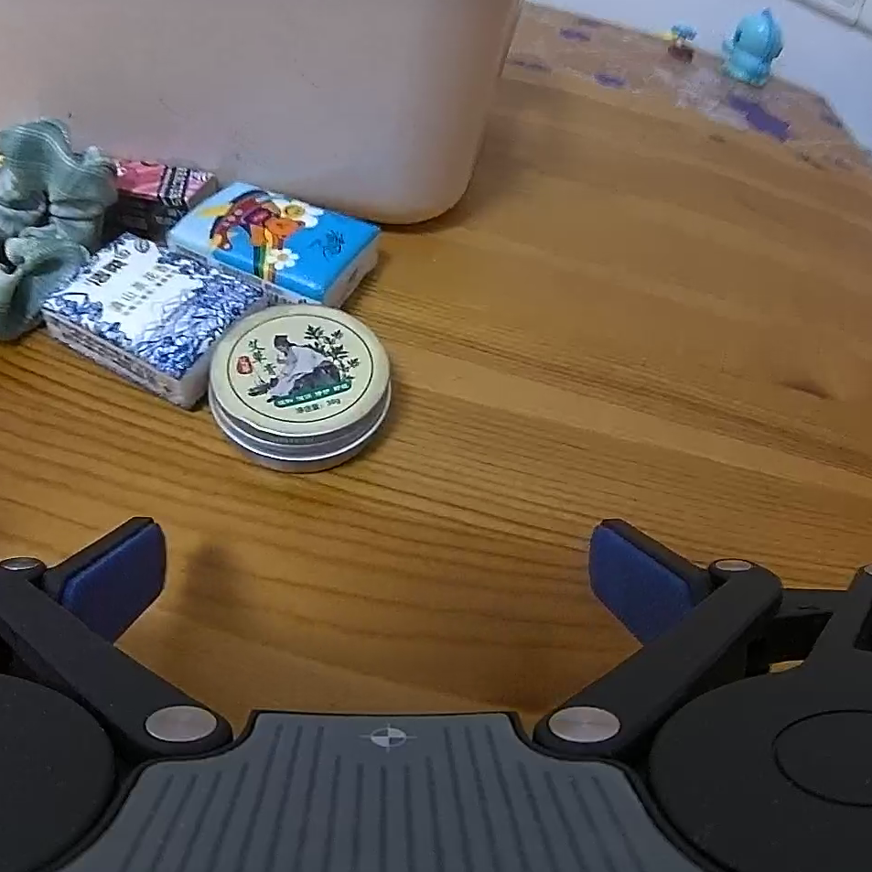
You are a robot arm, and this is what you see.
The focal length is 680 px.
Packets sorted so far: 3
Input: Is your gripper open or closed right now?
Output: Your gripper is open.
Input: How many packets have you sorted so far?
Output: You have sorted 3 packets so far.
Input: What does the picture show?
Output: It shows a wooden tabletop with a round tin, some small packets, a green scrunchie, a large pale container and a couple of small figurines, seen from above your gripper.
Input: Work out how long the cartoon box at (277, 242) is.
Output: 7.1 cm
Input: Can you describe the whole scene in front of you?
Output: Your two gripper fingers reach over a wooden table, with nothing held between them. On the left, a round tin with an illustrated lid sits beside colourful small packets and a green fabric scrunchie, in front of a large pale container. At the far corner, where the table surface is marked with purple patches, there are a couple of small figurines near a white wall.
